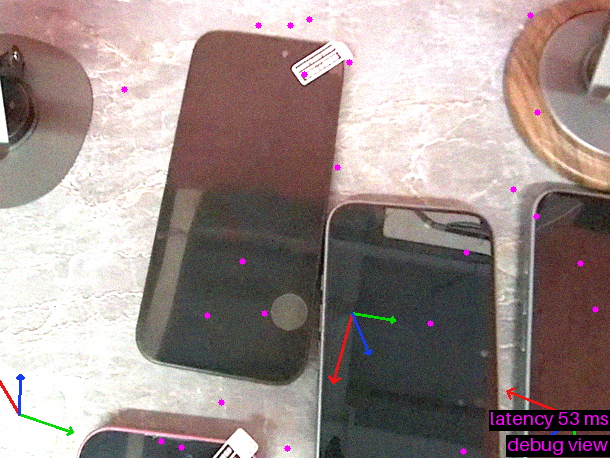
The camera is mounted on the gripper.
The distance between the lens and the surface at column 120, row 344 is 20.3 cm.
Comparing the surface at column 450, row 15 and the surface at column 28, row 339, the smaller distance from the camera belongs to the surface at column 28, row 339.
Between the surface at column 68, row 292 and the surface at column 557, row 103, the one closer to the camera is the surface at column 68, row 292.
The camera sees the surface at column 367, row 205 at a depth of 22.3 cm.
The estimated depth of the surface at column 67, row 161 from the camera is 22.5 cm.
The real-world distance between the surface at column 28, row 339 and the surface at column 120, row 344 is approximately 3.9 cm.
